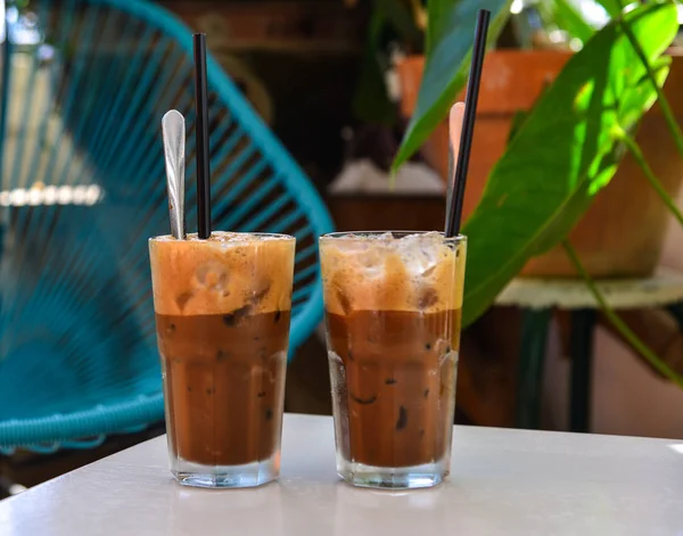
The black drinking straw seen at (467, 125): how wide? around 0.6 cm
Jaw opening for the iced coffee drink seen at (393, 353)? around 7.2 cm
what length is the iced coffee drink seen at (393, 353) around 14.5 cm
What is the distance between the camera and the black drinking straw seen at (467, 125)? around 83.3 cm
